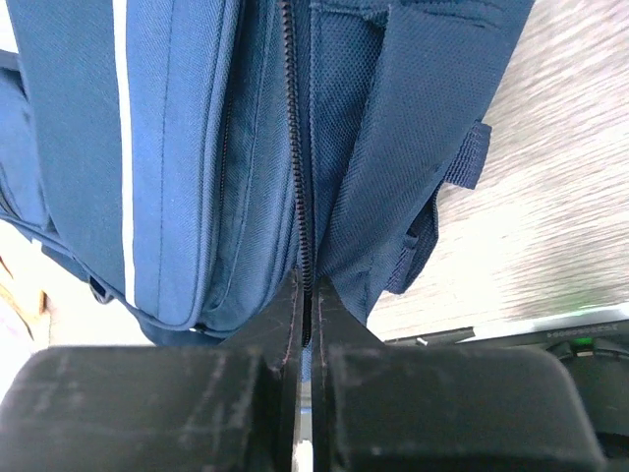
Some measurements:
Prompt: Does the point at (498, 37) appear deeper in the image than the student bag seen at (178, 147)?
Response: no

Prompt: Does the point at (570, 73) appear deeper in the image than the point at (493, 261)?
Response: no

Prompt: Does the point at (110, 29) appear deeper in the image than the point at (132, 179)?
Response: no

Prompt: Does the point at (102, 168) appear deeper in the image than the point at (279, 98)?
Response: yes

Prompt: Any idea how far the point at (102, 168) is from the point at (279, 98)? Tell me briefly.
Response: ~12 centimeters

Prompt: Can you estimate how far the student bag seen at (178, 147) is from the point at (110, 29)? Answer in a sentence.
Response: I'd say 6 centimeters.

